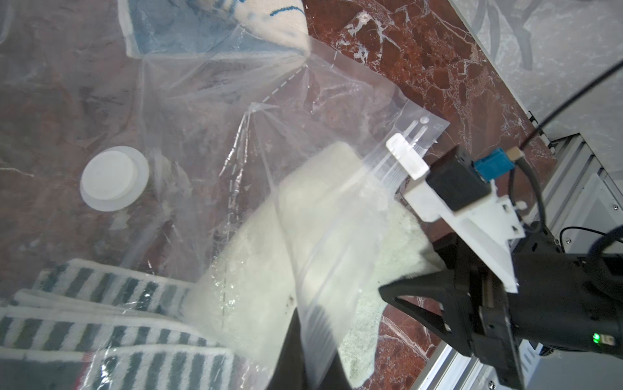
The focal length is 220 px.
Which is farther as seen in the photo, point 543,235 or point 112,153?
point 543,235

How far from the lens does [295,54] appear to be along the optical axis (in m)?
0.271

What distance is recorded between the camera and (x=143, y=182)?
210 millimetres

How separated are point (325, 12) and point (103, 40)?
0.848ft

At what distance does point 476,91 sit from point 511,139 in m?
0.097

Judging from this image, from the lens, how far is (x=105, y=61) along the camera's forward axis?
0.215 meters

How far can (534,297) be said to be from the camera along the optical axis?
0.474ft

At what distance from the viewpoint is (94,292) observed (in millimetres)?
185

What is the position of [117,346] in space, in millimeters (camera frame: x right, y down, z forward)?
(-157, 117, 177)

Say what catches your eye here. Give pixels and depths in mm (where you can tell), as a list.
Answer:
- white valve cap (113, 182): 199 mm
- vacuum bag (202, 101)

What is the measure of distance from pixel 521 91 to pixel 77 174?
2.294 ft

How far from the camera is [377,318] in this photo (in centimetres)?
19.2

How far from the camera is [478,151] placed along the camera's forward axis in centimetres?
33.9

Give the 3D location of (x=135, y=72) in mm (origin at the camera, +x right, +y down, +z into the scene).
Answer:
(-177, -114, 221)

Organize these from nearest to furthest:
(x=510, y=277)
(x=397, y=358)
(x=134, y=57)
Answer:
(x=510, y=277), (x=134, y=57), (x=397, y=358)

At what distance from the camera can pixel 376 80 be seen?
306mm

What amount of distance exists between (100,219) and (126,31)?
17.8 centimetres

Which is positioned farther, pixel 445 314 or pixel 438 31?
pixel 438 31
